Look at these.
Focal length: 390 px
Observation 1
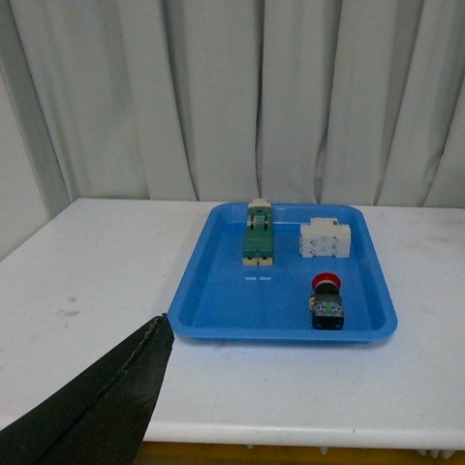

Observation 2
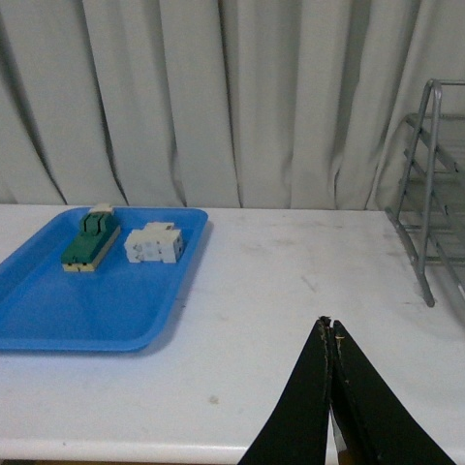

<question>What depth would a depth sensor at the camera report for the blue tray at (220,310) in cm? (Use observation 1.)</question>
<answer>49.6 centimetres</answer>
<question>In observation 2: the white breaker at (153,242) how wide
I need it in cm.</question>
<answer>8.3 centimetres</answer>
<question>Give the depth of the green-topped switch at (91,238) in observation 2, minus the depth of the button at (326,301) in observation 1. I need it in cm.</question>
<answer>13.0 centimetres</answer>
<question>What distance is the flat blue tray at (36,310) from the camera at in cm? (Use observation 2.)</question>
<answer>50.1 centimetres</answer>
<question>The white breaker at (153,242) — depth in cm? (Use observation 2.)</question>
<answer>57.7 centimetres</answer>
